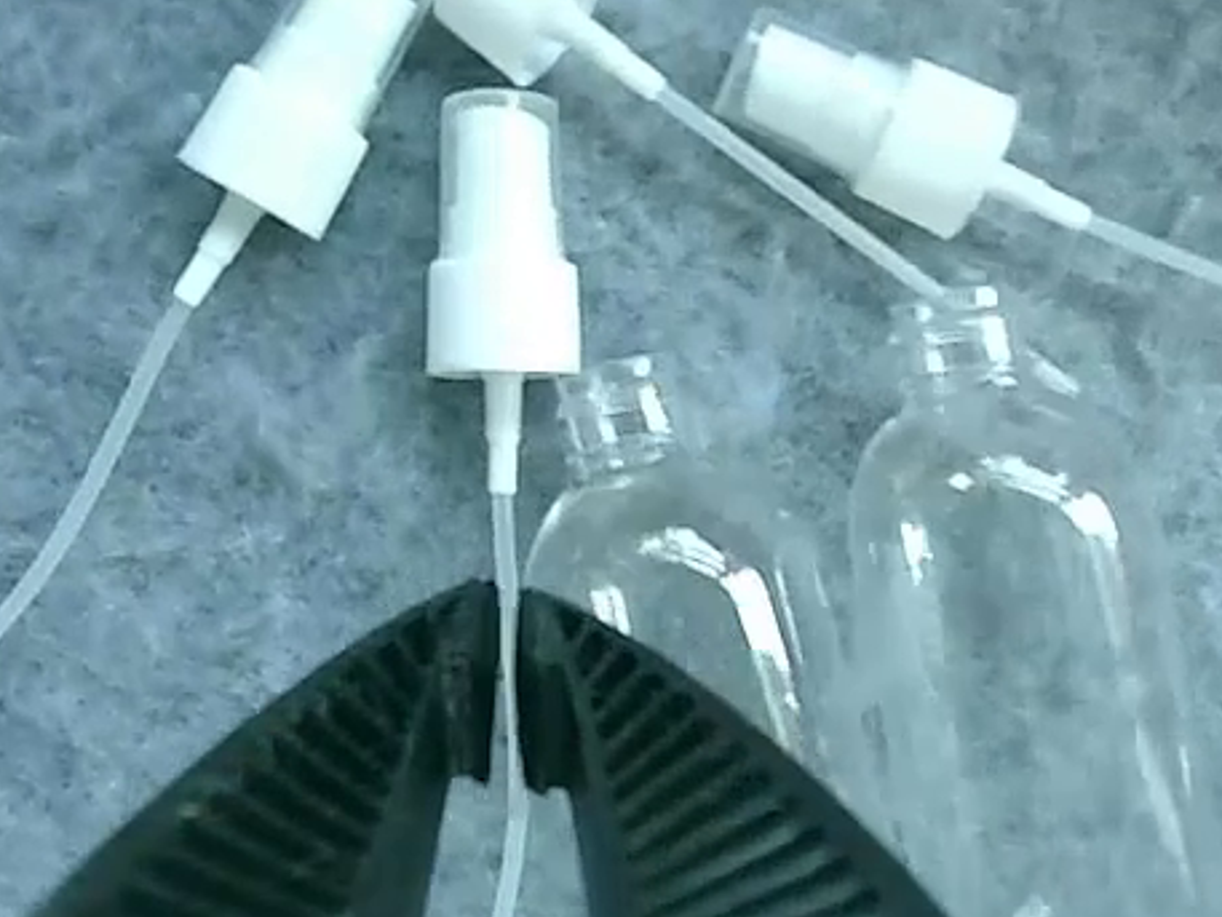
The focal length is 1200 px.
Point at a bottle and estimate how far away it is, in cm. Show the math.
Location: (1030, 739)
Opposite edges: (871, 707), (1177, 645)
Size in pixels = √((1177 - 871)² + (707 - 645)²) = 312 px
Actual size ≈ 5.0 cm
Depth = focal length × actual size / size in pixels = 1200 × 5.0 / 312 = 19.2 cm
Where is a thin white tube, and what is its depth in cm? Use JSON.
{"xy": [1108, 231], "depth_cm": 19.5}
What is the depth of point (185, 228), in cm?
18.6
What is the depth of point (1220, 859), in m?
0.19
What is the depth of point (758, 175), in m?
0.19
